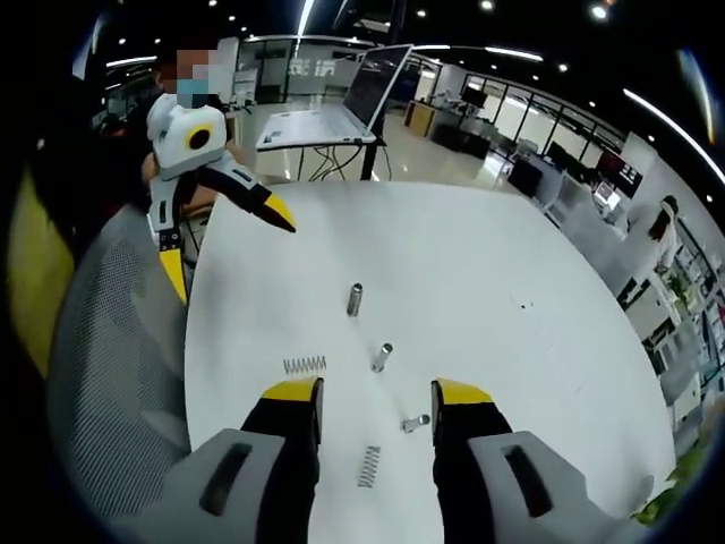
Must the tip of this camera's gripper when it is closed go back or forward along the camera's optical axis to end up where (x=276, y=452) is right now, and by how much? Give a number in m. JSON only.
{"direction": "back", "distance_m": 0.074}

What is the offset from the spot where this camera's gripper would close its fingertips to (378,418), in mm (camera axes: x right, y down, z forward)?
(3, 103, 120)

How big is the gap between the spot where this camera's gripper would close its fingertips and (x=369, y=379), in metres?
0.166

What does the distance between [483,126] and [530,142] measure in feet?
4.030

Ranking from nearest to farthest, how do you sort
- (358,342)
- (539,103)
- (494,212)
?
(358,342), (494,212), (539,103)

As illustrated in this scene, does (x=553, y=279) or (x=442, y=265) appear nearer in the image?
(x=442, y=265)

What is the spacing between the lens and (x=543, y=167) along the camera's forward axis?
125.17 inches

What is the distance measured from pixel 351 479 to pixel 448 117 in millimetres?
5324

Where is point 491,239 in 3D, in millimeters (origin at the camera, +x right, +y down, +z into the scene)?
(306, -97, 564)

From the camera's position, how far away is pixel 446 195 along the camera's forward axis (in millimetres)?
689

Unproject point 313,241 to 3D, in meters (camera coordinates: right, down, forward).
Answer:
(-0.109, -0.065, 0.429)

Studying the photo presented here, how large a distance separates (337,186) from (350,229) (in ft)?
0.631

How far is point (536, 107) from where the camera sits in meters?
3.615

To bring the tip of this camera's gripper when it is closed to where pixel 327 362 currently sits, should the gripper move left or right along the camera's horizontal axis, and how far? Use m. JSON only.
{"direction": "left", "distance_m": 0.060}

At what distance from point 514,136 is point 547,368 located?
6.200 m

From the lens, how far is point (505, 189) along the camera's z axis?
3405 mm

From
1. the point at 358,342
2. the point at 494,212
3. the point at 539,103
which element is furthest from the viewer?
the point at 539,103

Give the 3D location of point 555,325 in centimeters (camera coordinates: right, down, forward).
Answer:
(39.2, 10.4, 39.9)

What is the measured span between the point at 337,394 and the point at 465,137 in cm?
522.5

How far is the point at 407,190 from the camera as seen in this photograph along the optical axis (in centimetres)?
64.5

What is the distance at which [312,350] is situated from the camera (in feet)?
0.951

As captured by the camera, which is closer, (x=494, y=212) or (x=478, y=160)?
(x=494, y=212)

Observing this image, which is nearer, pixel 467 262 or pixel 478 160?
pixel 467 262

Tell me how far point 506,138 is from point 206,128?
6.077m

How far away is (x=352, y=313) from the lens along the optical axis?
334mm

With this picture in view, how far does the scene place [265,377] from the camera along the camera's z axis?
25.1cm

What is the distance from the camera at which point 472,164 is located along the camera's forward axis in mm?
3880
